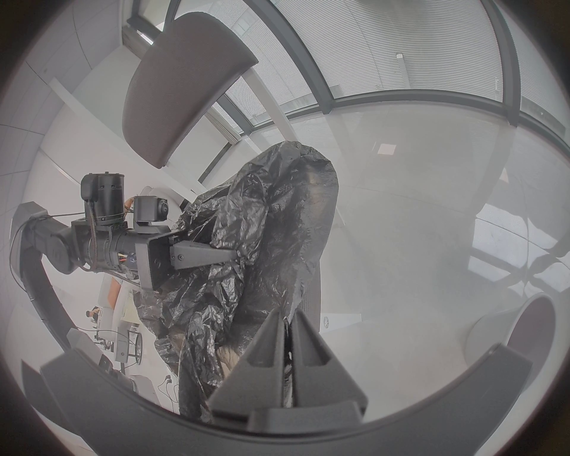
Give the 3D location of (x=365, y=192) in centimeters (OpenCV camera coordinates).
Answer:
(35.9, -15.9, 61.6)

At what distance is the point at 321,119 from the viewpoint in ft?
3.73

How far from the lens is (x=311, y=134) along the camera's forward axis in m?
1.11

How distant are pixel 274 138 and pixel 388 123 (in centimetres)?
110.5

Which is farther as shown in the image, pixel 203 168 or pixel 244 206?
pixel 203 168

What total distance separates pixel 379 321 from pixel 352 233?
0.33 m

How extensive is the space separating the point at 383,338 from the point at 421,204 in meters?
0.48

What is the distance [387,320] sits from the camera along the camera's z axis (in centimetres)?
37.2

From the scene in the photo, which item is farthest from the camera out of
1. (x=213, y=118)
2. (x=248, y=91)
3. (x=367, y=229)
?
(x=213, y=118)

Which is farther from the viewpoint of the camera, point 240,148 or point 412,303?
point 240,148

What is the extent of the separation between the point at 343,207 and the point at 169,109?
2.238 ft

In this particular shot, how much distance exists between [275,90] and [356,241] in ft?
5.77

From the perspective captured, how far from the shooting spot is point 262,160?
0.15m

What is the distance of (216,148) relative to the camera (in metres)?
2.30

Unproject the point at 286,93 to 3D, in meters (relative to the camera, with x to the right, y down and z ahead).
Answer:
(0.026, -1.422, 1.289)

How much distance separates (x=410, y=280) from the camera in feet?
1.25

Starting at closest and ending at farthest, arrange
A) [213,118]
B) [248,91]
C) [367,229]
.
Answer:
[367,229], [248,91], [213,118]

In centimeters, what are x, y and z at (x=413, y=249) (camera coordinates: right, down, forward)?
(43.4, 7.1, 41.3)

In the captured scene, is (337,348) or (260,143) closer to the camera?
(337,348)

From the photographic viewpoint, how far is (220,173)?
1946 mm

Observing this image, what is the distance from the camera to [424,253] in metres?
0.39

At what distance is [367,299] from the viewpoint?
43.7 centimetres

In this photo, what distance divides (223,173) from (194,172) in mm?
772
